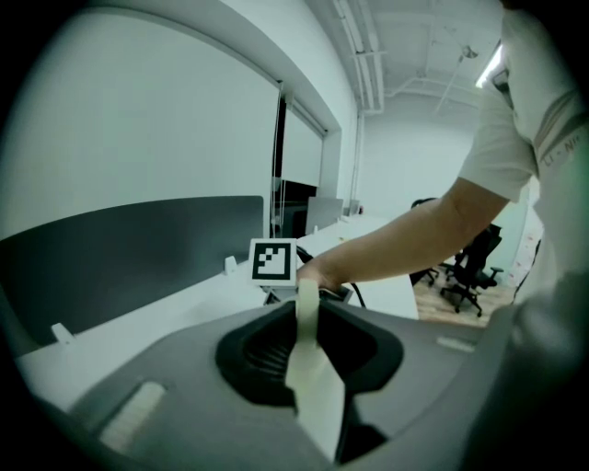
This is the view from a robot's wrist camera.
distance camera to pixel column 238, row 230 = 44.6 cm.
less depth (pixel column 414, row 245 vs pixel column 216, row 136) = Pixel column 414, row 245.
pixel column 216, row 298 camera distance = 32.1 cm.
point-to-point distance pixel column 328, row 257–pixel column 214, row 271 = 37.7 cm.
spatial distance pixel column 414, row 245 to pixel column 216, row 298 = 43.6 cm.
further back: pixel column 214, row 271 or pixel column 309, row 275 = Pixel column 214, row 271.
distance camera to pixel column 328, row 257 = 21.0 cm.
